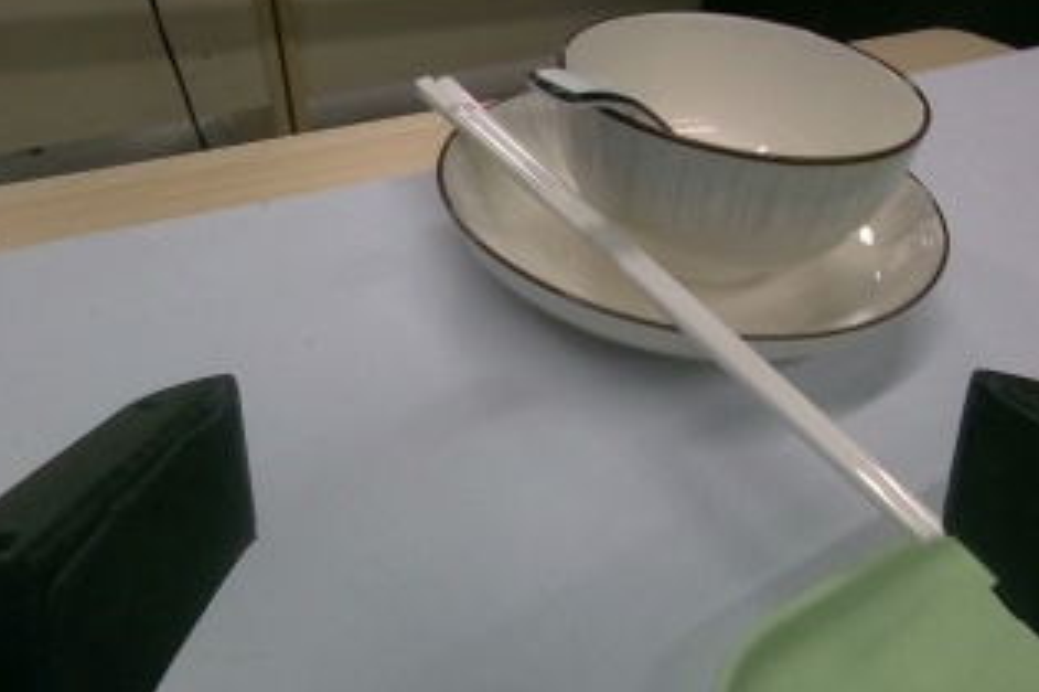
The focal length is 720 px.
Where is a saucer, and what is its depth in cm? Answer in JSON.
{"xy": [805, 309], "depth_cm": 24.7}
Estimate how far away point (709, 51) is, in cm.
26.9
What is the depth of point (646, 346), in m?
0.207
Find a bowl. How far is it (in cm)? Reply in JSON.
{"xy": [742, 193], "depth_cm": 19.4}
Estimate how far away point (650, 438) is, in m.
0.208
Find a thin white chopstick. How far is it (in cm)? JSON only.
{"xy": [689, 319], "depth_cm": 19.4}
